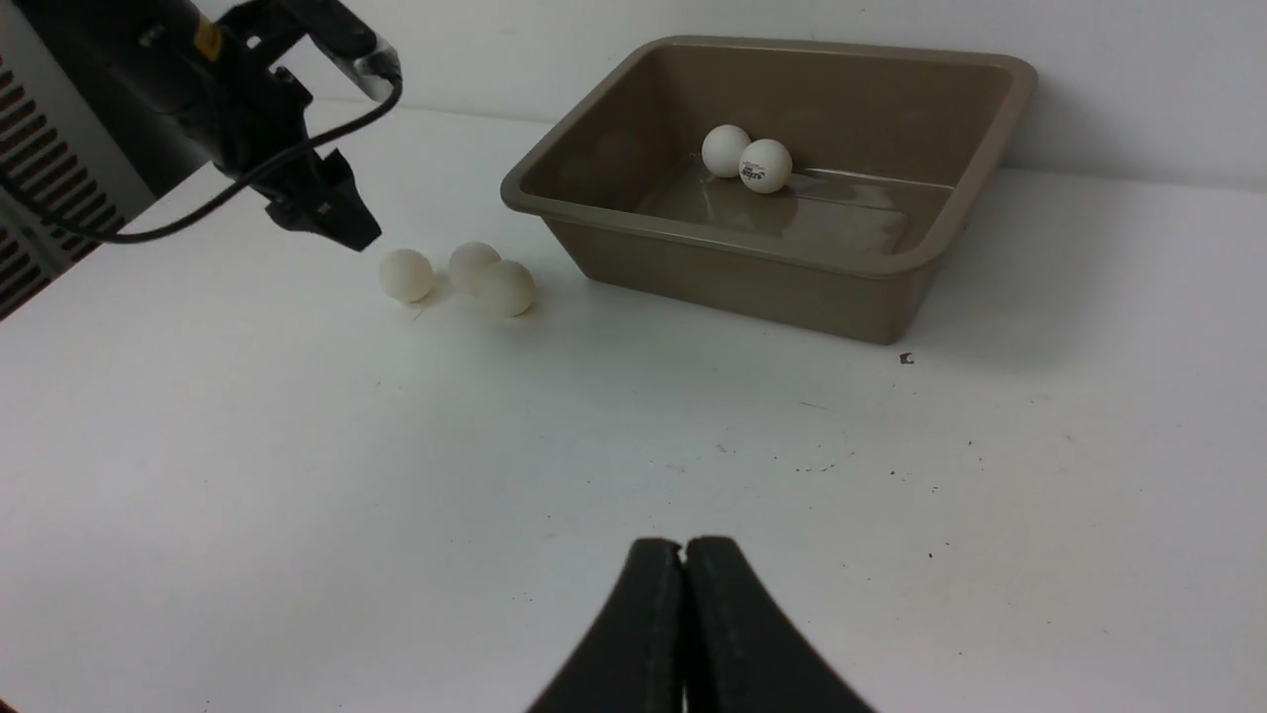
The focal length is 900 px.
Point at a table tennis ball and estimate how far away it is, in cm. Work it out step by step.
Pixel: (728, 140)
Opposite edges: (714, 174), (733, 126)
Size in pixels = sqrt((733 - 714)^2 + (174 - 126)^2) = 52 px
Actual size: about 3.9 cm
Depth = focal length * actual size / size in pixels = 900 * 3.9 / 52 = 67.5 cm
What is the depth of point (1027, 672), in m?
0.40
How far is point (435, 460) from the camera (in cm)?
57.4
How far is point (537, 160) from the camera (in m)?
0.63
